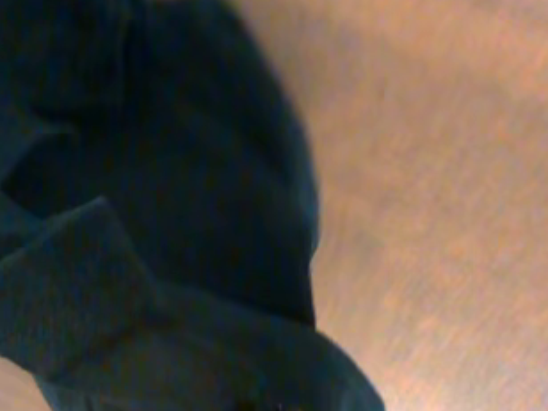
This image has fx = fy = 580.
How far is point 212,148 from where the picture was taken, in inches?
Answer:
The depth is 12.3 inches.
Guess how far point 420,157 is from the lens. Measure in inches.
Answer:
I'd say 12.3 inches.
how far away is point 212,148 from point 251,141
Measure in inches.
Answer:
Around 0.8 inches.
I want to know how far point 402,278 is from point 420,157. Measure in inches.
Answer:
Best guess: 2.6 inches.
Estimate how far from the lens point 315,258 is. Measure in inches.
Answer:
The depth is 12.2 inches.
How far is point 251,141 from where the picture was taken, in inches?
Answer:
Depth: 12.4 inches.
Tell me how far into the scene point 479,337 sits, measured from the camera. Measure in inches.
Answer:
Close to 11.9 inches.
